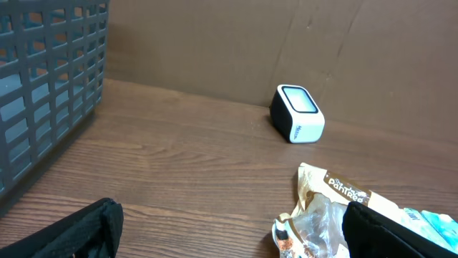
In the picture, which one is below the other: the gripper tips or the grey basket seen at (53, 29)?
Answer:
the gripper tips
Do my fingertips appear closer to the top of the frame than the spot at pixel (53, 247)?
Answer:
yes
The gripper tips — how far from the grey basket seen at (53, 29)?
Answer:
250 mm
